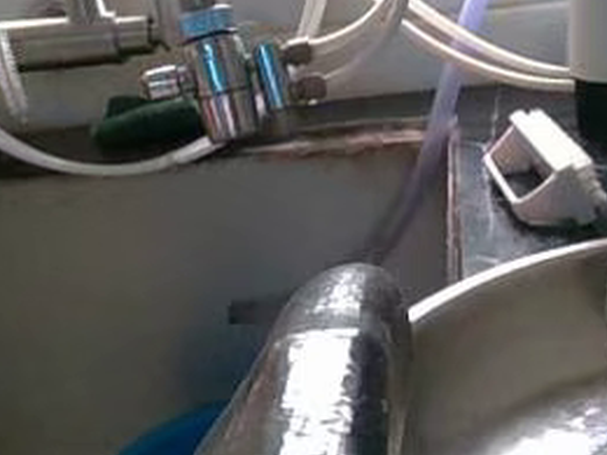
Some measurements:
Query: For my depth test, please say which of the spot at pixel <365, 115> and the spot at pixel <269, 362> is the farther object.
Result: The spot at pixel <365, 115>.
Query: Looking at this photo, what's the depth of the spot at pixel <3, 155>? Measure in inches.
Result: 22.0 inches.
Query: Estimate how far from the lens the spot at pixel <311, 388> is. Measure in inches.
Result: 2.7 inches.
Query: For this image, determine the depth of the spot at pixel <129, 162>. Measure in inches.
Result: 20.6 inches.
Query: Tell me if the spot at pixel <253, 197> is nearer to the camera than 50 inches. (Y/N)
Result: Y.
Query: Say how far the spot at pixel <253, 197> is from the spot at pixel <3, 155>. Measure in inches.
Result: 6.1 inches.
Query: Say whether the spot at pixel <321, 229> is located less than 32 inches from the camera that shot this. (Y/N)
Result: Y.
